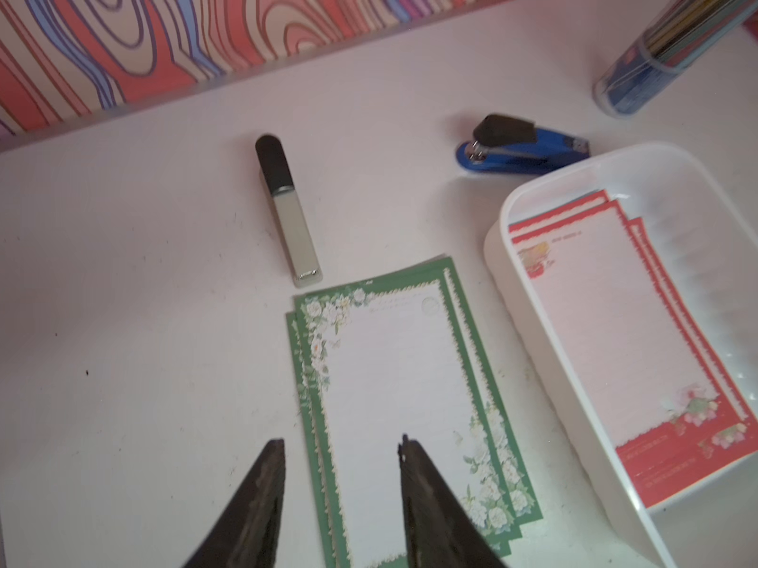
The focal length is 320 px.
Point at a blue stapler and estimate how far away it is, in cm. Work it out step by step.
Pixel: (510, 146)
Endpoints: (522, 173), (524, 119)
Size in the image = √((524 - 522)² + (173 - 119)²) = 54 px
Real size ≈ 6.2 cm
Distance = focal length × real size / size in the image = 320 × 6.2 / 54 = 36.7 cm
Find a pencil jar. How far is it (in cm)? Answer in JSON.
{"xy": [687, 28], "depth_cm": 34.3}
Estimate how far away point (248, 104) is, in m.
0.414
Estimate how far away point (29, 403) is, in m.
0.305
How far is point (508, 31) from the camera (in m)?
0.476
